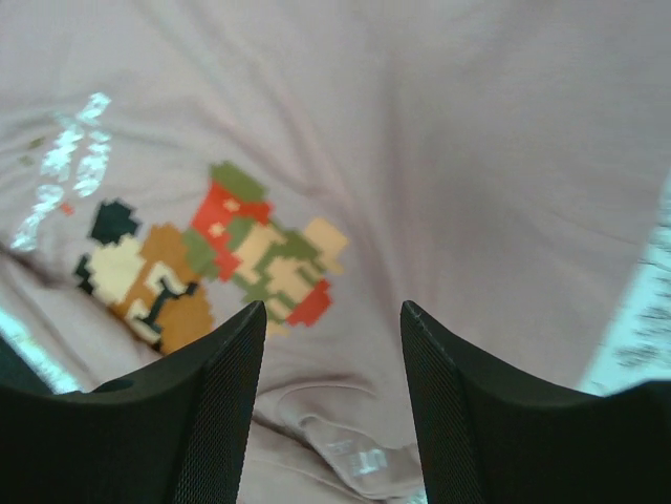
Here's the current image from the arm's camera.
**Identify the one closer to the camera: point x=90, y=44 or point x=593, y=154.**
Closer: point x=593, y=154

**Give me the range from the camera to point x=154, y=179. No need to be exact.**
It's 25 centimetres away.

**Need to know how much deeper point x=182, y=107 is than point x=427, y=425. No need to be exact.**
13 centimetres behind.

